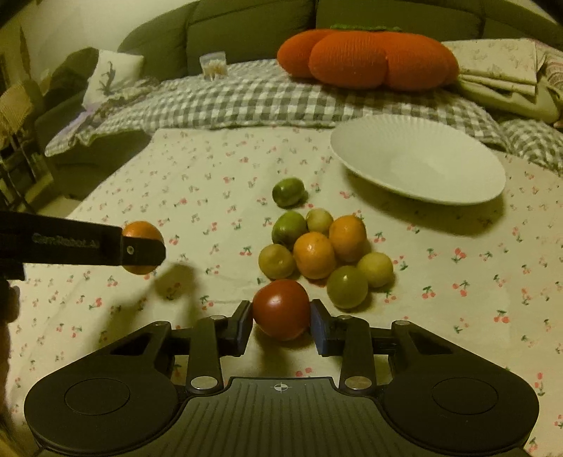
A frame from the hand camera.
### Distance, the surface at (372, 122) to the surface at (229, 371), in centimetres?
34.2

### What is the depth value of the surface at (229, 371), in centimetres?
15.5

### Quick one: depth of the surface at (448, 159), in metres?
0.278

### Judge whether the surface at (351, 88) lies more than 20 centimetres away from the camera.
yes

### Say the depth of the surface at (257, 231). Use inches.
9.7

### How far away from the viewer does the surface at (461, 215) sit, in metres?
0.224

